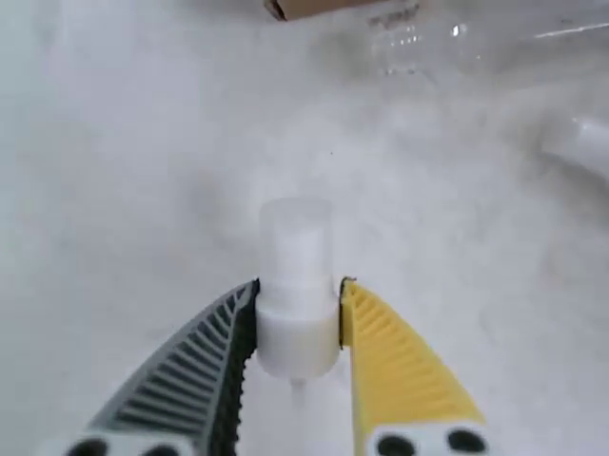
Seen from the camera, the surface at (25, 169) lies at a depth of 222 millimeters.
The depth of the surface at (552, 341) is 165 millimeters.
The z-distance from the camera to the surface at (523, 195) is 172 millimeters.
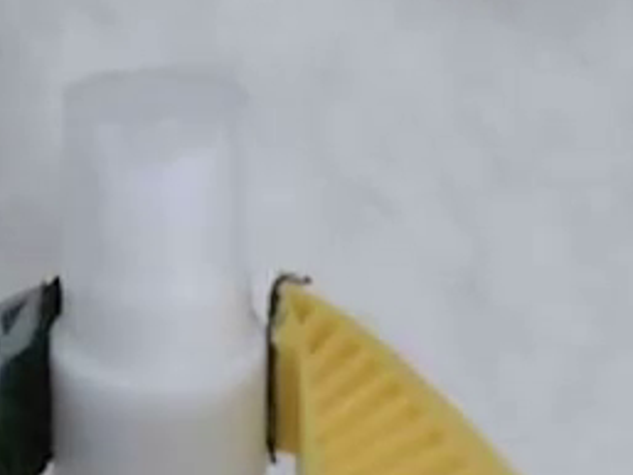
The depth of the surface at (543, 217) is 186 millimeters.
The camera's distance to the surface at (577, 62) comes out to 187 millimeters.
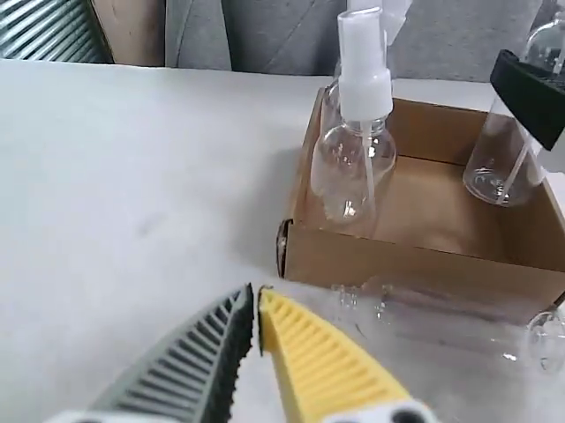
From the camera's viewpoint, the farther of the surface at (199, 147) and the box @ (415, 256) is the surface at (199, 147).
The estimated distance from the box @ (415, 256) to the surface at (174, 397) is 189 millimeters.
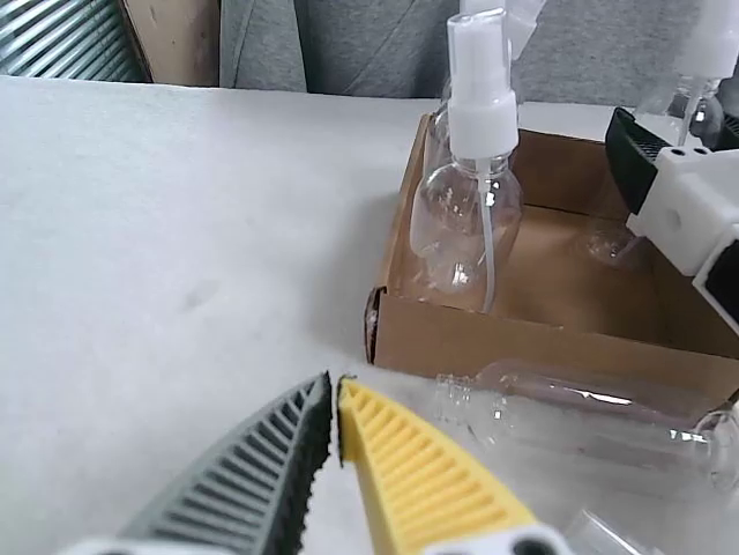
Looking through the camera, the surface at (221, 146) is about 431 millimeters away.
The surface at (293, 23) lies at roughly 511 millimeters from the camera.
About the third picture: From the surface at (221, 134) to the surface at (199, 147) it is 27 millimeters.
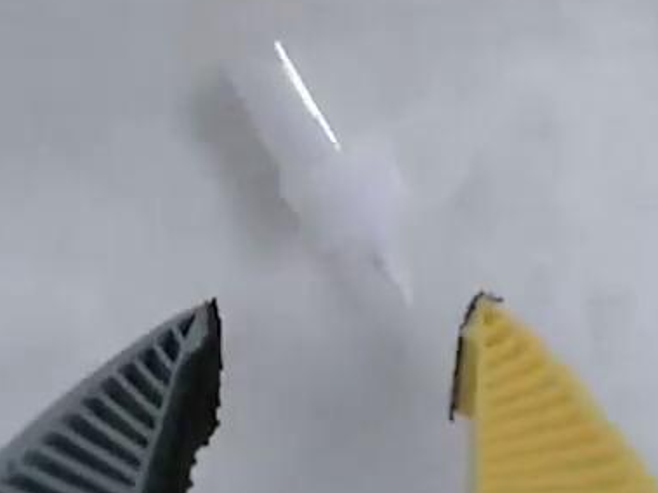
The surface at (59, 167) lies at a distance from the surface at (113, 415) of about 86 millimeters.
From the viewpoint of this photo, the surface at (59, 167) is 170 millimeters away.
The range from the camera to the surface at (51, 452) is 92 millimeters.
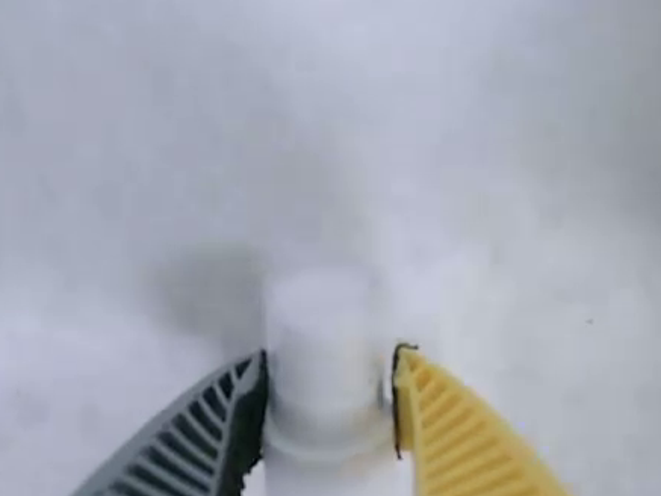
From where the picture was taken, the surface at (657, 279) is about 151 millimeters away.
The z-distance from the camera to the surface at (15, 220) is 150 millimeters.
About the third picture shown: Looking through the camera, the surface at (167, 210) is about 319 millimeters away.
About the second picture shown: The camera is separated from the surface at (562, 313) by 185 millimeters.
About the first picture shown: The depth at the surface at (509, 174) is 173 millimeters.
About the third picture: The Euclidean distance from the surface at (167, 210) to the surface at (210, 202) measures 35 millimeters.
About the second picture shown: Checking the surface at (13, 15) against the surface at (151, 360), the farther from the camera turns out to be the surface at (13, 15).
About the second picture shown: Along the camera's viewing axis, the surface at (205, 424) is 119 millimeters out.
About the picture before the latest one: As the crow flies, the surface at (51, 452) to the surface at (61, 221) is 90 millimeters.
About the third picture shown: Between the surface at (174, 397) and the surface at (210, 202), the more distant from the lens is the surface at (210, 202).
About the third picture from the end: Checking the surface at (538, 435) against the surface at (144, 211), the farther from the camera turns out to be the surface at (144, 211).
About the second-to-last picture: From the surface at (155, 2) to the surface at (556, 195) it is 98 millimeters.
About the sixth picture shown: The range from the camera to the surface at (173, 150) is 146 millimeters.
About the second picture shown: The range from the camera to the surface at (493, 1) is 186 millimeters.
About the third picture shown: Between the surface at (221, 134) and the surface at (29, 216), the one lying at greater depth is the surface at (221, 134).
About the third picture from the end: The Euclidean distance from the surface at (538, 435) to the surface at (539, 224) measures 190 millimeters.
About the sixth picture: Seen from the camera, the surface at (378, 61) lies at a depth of 141 millimeters.
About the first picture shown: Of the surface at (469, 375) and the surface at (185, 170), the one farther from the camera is the surface at (185, 170).
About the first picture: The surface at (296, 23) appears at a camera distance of 195 millimeters.
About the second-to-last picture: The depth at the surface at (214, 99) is 170 millimeters.
